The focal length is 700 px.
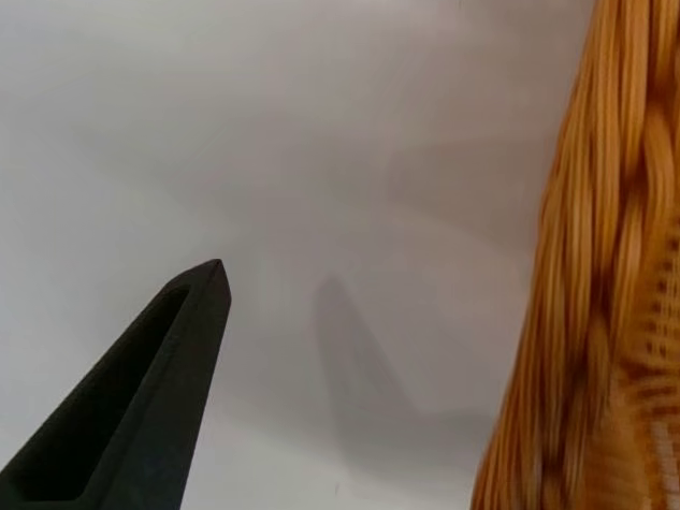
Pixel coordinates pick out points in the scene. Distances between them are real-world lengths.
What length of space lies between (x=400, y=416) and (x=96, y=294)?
88 millimetres

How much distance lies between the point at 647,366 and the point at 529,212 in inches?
2.41

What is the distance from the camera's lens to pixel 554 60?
0.567 ft

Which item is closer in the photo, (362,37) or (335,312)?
(362,37)

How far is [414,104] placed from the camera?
17.4 cm

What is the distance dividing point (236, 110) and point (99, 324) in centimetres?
6.5

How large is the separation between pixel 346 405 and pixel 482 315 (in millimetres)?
47

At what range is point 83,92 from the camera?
0.17m

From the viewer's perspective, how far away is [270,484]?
0.674ft

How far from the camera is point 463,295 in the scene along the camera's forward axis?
7.51 inches

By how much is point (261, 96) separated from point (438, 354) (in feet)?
0.28

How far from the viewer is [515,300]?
19.2 centimetres

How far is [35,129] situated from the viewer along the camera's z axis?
17.2 cm

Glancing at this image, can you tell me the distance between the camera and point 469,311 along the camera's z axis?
19.3 centimetres

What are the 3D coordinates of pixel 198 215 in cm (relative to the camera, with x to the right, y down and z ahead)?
(-3.4, -0.9, 18.0)

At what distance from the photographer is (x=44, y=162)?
6.86 inches

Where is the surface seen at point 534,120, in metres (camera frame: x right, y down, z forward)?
(0.051, -0.035, 0.177)

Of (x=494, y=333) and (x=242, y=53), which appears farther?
(x=494, y=333)

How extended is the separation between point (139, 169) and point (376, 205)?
0.188 feet

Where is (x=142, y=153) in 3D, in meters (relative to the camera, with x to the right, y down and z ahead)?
(-0.045, -0.024, 0.175)
